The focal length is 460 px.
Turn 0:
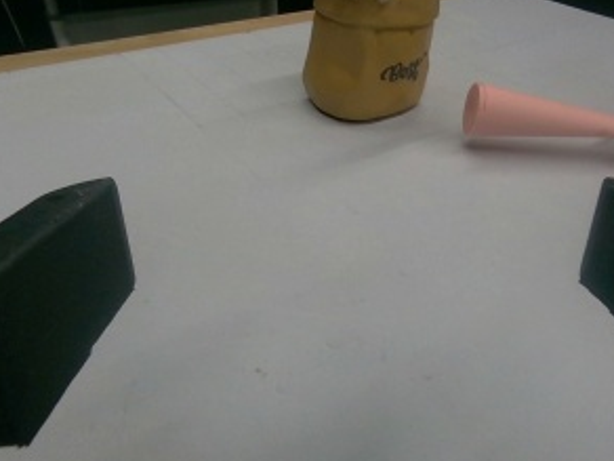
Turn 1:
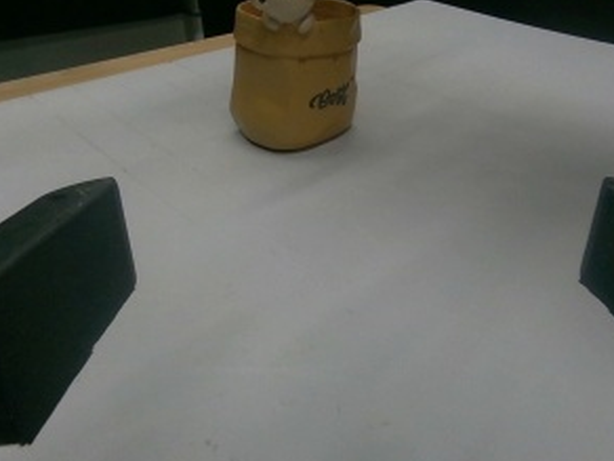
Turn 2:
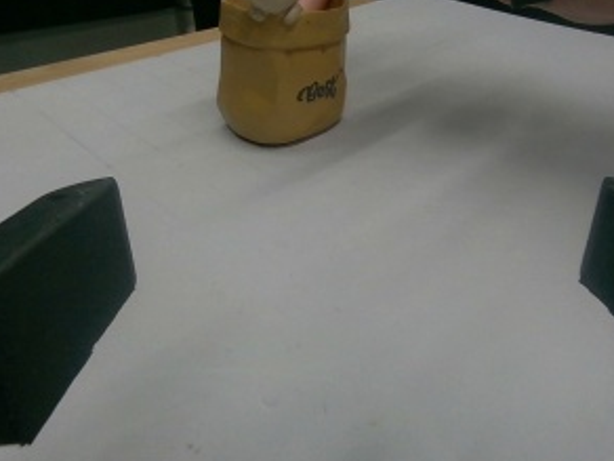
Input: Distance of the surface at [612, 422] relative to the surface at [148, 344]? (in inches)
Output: 6.5 inches
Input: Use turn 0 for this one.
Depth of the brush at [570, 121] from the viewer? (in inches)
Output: 9.9 inches
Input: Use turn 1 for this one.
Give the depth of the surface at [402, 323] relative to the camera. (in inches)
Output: 7.3 inches
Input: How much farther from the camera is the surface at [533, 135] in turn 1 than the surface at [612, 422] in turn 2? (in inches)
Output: 6.8 inches
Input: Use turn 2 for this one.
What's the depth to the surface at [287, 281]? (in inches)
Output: 7.8 inches
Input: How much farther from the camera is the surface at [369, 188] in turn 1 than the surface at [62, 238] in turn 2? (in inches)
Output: 7.5 inches
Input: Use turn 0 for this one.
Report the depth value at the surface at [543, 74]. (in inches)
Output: 14.7 inches
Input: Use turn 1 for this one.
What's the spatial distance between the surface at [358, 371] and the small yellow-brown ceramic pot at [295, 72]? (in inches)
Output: 6.8 inches
